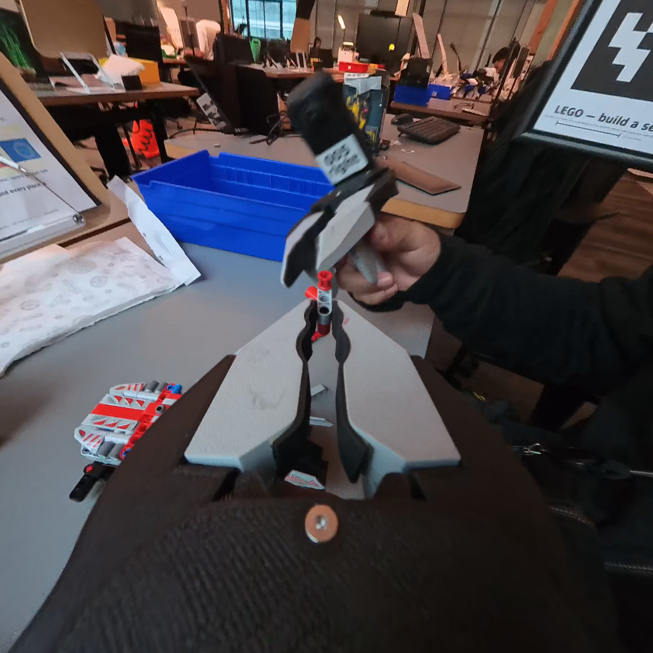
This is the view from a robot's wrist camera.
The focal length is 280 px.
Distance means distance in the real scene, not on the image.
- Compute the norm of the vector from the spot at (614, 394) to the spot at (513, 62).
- Roughly 448.4 centimeters in a straight line.
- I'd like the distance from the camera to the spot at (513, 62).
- 311.6 centimeters.
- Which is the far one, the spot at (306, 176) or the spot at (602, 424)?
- Probably the spot at (306, 176).
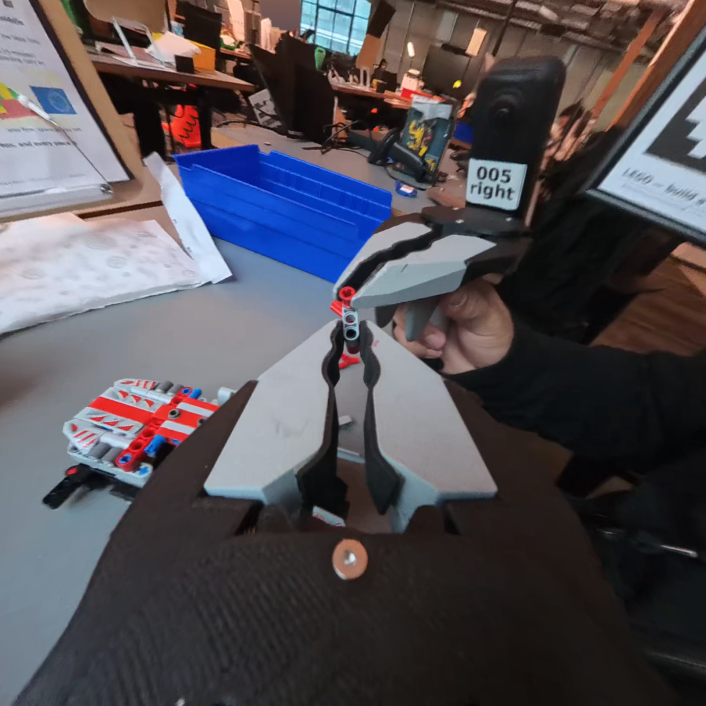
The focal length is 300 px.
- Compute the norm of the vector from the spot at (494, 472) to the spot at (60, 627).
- Roughly 23.6 centimeters in a straight line.
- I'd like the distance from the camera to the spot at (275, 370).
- 10.0 centimeters.
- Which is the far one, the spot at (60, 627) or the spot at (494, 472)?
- Probably the spot at (60, 627).
